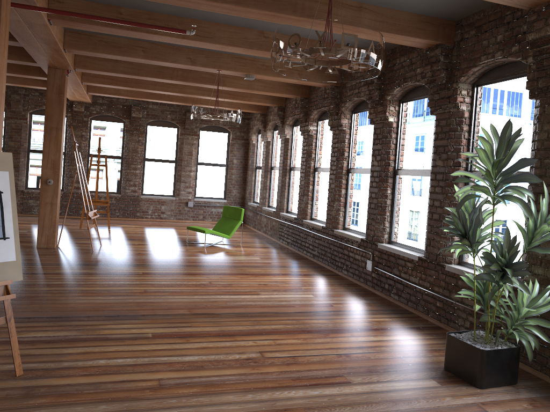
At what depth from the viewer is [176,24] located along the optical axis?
19.1ft

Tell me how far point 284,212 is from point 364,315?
551 cm

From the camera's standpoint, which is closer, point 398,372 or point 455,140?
point 398,372

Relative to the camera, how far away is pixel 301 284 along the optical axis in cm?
680

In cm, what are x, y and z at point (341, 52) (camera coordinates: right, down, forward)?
(42, -84, 303)

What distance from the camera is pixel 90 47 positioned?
6.89 metres

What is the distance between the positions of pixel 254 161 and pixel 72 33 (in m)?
7.40

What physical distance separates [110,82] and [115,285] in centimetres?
521

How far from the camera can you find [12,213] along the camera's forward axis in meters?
3.49

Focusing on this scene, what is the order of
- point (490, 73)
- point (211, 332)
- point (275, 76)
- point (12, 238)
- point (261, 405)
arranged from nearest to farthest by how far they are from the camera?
point (261, 405) < point (12, 238) < point (211, 332) < point (490, 73) < point (275, 76)

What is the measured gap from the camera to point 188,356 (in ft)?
12.8

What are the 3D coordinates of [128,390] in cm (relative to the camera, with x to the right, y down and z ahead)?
(-100, 141, 325)

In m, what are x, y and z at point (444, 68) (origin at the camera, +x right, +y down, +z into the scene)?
(1.89, -1.28, 5.29)

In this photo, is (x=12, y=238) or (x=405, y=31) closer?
(x=12, y=238)

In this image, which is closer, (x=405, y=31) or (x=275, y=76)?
(x=405, y=31)

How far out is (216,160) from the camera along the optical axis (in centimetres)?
1405

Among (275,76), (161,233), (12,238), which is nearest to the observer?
(12,238)

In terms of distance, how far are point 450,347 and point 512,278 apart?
80 centimetres

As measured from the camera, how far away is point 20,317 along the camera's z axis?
14.9 ft

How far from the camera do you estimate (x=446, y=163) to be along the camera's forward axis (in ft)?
17.5

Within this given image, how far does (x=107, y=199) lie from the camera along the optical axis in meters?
11.1

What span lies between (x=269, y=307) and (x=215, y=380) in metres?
2.05

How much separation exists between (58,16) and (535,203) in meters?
5.33
